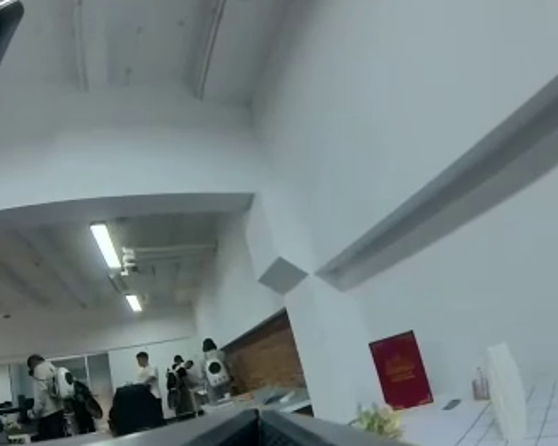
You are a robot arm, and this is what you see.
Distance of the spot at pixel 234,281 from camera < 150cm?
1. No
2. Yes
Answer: 1. No
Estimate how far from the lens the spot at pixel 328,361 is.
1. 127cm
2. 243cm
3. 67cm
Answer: 1. 127cm
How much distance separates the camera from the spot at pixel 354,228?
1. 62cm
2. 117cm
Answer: 2. 117cm
